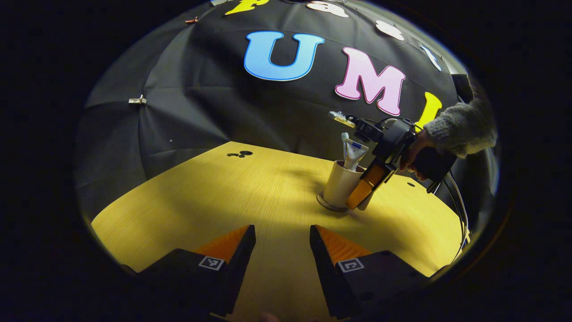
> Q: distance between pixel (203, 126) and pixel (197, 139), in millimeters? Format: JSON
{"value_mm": 85}
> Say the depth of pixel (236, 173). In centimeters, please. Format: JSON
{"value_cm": 38.6}
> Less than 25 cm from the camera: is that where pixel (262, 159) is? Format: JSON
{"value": false}
